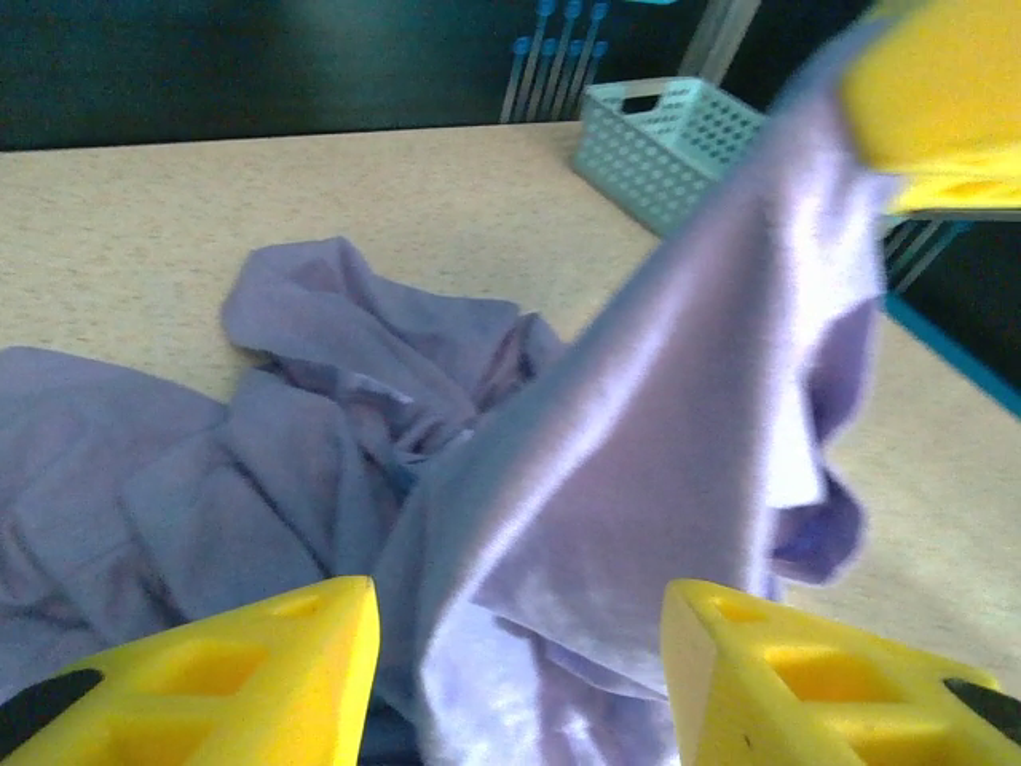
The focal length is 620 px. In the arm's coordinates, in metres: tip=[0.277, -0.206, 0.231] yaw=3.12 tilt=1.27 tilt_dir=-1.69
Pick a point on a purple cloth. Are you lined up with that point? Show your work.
Purple cloth: at (522, 485)
Spot straight below the gripper: below the image
Gap right in the image ≈ 0.001 m
Gap up in the image ≈ 0.023 m
Image right, in the arm's axes = (cos(yaw), sin(yaw)) = (cos(3.12), sin(3.12)) = (-1.000, 0.022)
Image up, in the arm's axes = (-sin(yaw), cos(yaw)) = (-0.022, -1.000)
Move = gap right · image right + gap up · image up = 0.001 · (-1.000, 0.022) + 0.023 · (-0.022, -1.000) = (-0.002, -0.023) m
Target = tip + move = (0.277, -0.206) + (-0.002, -0.023) = (0.275, -0.229) m
Length of the move = √((-0.002)² + (-0.023)²) = 0.023 m
Lined up (within 0.02 m)? 0.023 ≥ 0.02, so no
